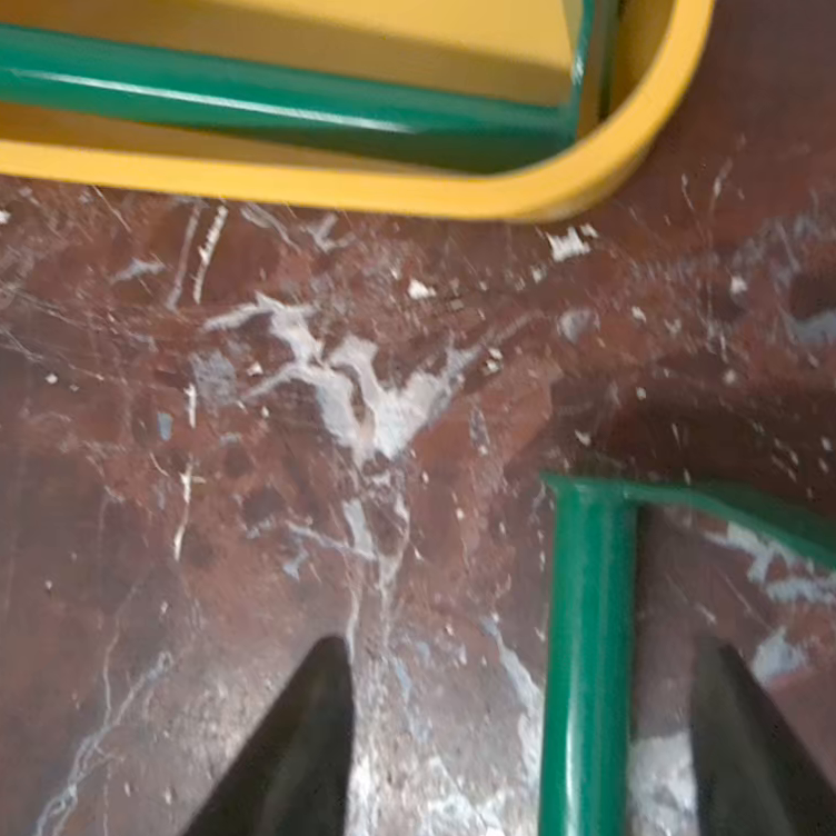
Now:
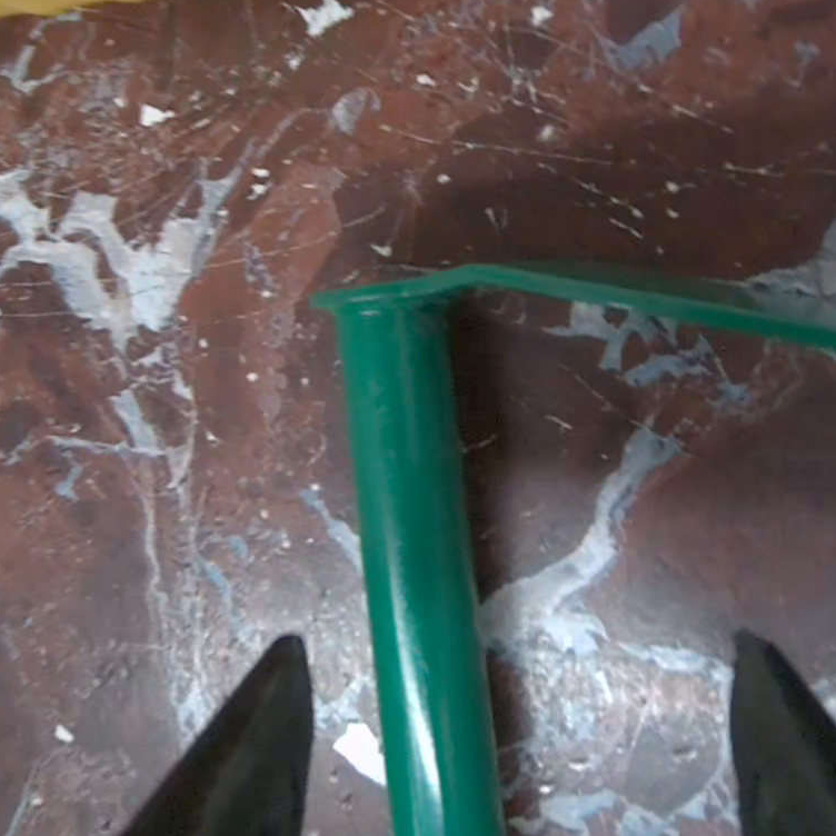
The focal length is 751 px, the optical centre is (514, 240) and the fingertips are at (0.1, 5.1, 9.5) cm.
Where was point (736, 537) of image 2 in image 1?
out of view
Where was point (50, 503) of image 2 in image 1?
[276, 576]
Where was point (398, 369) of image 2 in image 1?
[602, 549]
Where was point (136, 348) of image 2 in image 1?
[370, 468]
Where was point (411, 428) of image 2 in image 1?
[604, 599]
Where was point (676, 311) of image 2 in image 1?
[818, 555]
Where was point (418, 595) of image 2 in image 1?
[588, 739]
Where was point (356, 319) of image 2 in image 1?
[576, 502]
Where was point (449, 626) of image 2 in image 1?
[606, 771]
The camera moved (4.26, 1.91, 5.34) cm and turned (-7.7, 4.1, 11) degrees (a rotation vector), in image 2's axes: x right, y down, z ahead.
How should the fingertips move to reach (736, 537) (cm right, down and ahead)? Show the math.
Same point in image 1: out of view, so can't triangulate
Estimated depth ≈ 16.1 cm
Right of the camera ≈ 4.8 cm
Down from the camera ≈ 5.9 cm
Offset = (right, down, depth) - fingertips = (4.8, 5.9, 16.1) - (0.1, 5.1, 9.5) = (4.7, 0.8, 6.6) cm
Between the fingers? no
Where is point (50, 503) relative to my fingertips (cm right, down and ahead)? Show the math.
Same point in image 1: (276, 576)
Lens distortion: small
Without the rotation = (276, 576) rotated by (7.7, -4.1, -11) degrees = (288, 510)
Parallax in x = 288 - 50 = 238 px
Pixels from centre = 288 - 514 = -226 px
Depth = (focal length × move right - pixels from centre × move ahead) / parallax = (751 × 4.26 - (-226) × 5.34) / 238 = (3199.26 - (-1206.84)) / 238 = 4406.1 / 238 = 18.5 cm
Right of the camera ≈ -11.4 cm
Down from the camera ≈ 6.0 cm
Offset = (right, down, depth) - fingertips = (-11.4, 6.0, 18.5) - (0.1, 5.1, 9.5) = (-11.5, 0.9, 9.0) cm
Between the fingers? no
